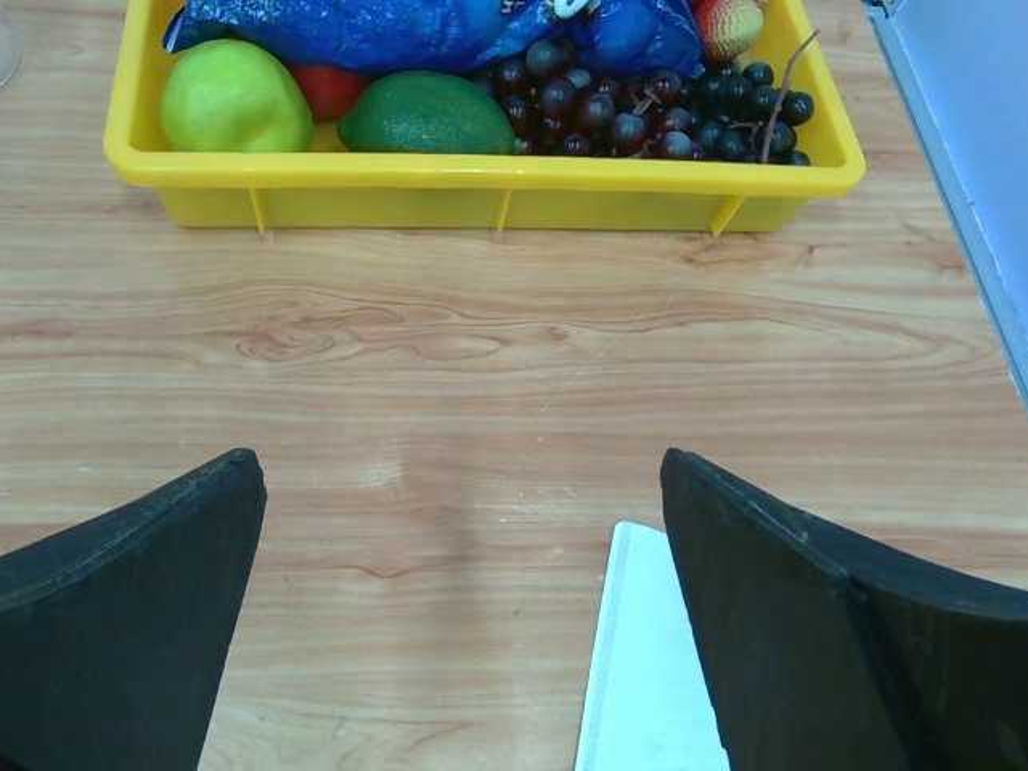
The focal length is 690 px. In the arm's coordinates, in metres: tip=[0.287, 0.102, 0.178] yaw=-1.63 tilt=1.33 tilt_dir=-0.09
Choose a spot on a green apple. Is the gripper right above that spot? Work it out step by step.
Green apple: at (235, 108)
Where the gripper would land: (412, 588)
Error right in the image ≈ -0.091 m
Error up in the image ≈ 0.200 m
Image right, in the arm's axes = (cos(yaw), sin(yaw)) = (cos(-1.63), sin(-1.63)) = (-0.059, -0.998)
Image up, in the arm's axes = (-sin(yaw), cos(yaw)) = (0.998, -0.059)
Move = error right × image right + error up × image up = -0.091 × (-0.059, -0.998) + 0.200 × (0.998, -0.059) = (0.205, 0.079) m
New position = tip + move = (0.287, 0.102) + (0.205, 0.079) = (0.492, 0.181) m
Distance to move = √(0.205² + 0.079²) = 0.220 m
Lined up (within 0.02 m)? 0.220 ≥ 0.02, so no
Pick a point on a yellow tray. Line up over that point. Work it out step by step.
Yellow tray: at (320, 188)
Where the gripper would land: (412, 588)
Error right in the image ≈ -0.053 m
Error up in the image ≈ 0.180 m
Image right, in the arm's axes = (cos(yaw), sin(yaw)) = (cos(-1.63), sin(-1.63)) = (-0.059, -0.998)
Image up, in the arm's axes = (-sin(yaw), cos(yaw)) = (0.998, -0.059)
Move = error right × image right + error up × image up = -0.053 × (-0.059, -0.998) + 0.180 × (0.998, -0.059) = (0.183, 0.042) m
New position = tip + move = (0.287, 0.102) + (0.183, 0.042) = (0.470, 0.144) m
Distance to move = √(0.183² + 0.042²) = 0.188 m
Lined up to begin with (within 0.02 m)? 0.188 ≥ 0.02, so no
